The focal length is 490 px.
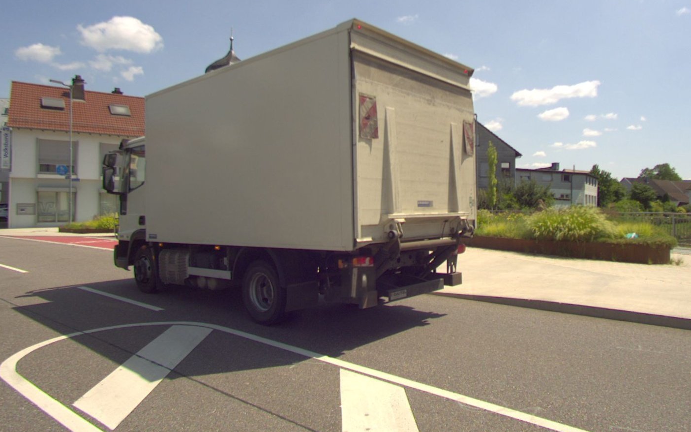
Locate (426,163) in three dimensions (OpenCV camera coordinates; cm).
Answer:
(70, -44, 420)

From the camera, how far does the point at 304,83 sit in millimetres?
5060

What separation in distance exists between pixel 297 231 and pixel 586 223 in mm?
8391

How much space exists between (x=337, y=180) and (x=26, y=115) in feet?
109

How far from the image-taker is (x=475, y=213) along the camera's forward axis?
15.4 ft

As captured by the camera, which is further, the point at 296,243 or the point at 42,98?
the point at 42,98

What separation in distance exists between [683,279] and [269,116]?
24.2 ft

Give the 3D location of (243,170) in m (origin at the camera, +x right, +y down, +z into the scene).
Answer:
(-1.20, -0.52, 5.80)

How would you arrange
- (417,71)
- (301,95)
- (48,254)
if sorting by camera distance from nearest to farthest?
(417,71), (301,95), (48,254)

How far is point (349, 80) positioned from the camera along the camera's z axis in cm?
461

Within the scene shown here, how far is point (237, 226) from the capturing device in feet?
19.3

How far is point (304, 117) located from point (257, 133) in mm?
796

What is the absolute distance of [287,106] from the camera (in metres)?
5.25

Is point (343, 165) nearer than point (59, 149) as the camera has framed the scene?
Yes

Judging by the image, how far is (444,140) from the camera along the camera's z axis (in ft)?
14.6

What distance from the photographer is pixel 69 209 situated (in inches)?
1277

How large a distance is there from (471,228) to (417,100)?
1.36 meters

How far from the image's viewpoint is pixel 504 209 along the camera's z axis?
5.38m

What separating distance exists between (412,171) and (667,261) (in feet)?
30.8

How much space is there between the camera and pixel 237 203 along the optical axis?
5.86 meters

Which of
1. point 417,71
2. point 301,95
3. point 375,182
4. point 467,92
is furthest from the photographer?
point 301,95

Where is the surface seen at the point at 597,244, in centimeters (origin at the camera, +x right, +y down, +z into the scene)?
(562, 61, 1079)

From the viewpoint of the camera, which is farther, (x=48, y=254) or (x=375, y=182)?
(x=48, y=254)
